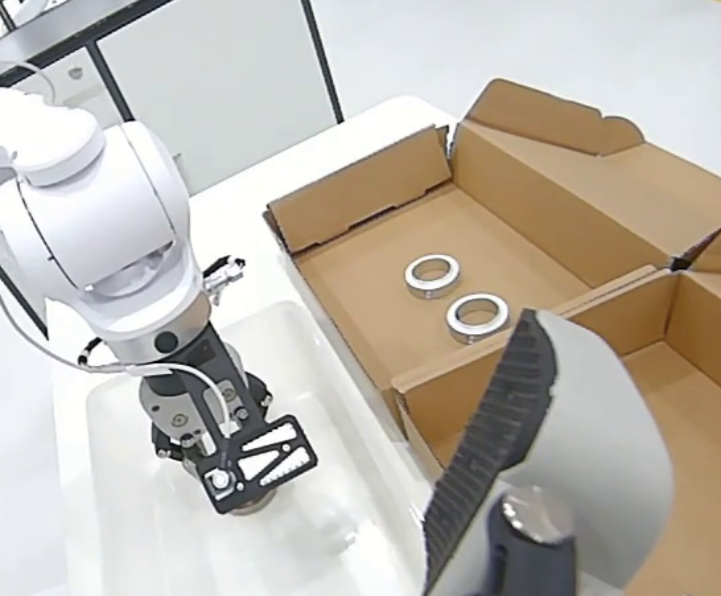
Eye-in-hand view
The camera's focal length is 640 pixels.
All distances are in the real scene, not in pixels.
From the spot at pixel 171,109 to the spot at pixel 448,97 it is 1.47 metres.
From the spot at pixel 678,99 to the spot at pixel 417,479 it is 1.87 metres.
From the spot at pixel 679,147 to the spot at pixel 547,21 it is 0.98 metres.
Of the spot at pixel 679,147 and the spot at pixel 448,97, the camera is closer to the spot at pixel 679,147.
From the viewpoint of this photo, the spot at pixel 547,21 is 2.59 metres away.
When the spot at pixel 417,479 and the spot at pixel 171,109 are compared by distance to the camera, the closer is the spot at pixel 417,479.
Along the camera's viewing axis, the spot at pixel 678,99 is 2.02 metres out.
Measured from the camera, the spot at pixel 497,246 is 0.67 metres away.
